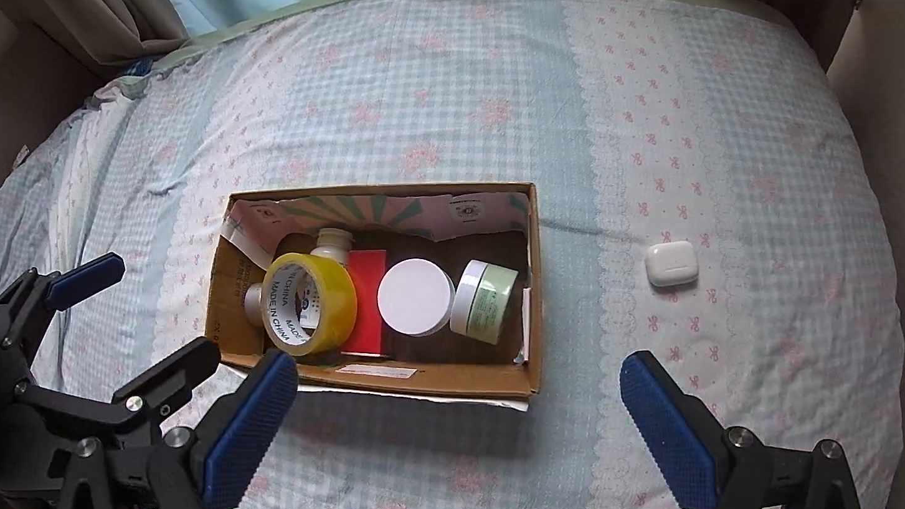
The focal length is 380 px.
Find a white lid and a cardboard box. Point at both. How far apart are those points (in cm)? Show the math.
White lid: at (416, 290), depth ≈ 33.8 cm
Cardboard box: at (454, 366), depth ≈ 33.9 cm
Offset in the image plane ≈ 7.8 cm
Depth offset = 33.9 - 33.8 = 0.1 cm
Distance = √(offset in the image plane² + depth offset²) = √(7.8² + 0.1²) = 7.8 cm
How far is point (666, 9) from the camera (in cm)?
45.0
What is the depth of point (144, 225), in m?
0.509
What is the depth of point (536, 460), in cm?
32.1
